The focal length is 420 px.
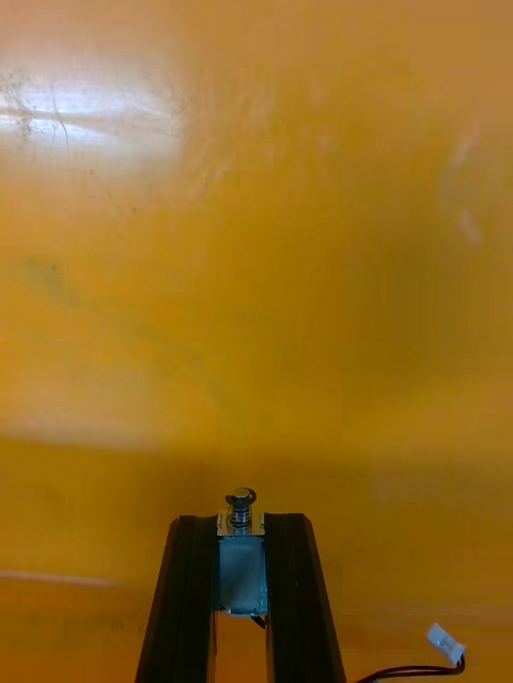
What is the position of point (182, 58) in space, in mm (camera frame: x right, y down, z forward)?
(-14, -59, 90)

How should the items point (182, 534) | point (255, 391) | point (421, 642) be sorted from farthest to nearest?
point (421, 642)
point (255, 391)
point (182, 534)

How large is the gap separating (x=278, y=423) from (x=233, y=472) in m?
0.02

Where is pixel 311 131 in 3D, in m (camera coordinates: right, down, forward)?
(0.015, -0.045, 0.095)

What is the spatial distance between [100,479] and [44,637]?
6.8 centimetres

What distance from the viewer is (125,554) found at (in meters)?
0.13

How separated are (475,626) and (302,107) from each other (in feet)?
0.56

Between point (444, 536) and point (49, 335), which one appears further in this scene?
point (444, 536)

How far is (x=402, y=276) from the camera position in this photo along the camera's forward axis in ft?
0.34

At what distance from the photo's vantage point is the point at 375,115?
94 millimetres

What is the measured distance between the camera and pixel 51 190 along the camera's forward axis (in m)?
0.10

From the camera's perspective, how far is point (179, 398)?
11.4cm

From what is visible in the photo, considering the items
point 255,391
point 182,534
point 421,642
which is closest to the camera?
point 182,534

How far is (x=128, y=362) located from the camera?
0.364 feet

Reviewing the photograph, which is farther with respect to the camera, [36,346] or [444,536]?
[444,536]

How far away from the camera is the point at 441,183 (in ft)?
0.32

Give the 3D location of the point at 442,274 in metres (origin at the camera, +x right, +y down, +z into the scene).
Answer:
(0.049, -0.014, 0.105)

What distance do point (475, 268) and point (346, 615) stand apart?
119 mm

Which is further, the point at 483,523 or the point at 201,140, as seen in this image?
the point at 483,523

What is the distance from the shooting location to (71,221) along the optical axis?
100mm

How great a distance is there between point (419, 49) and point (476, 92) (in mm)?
16

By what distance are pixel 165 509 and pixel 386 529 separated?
68 mm

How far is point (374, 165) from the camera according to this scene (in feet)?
0.32
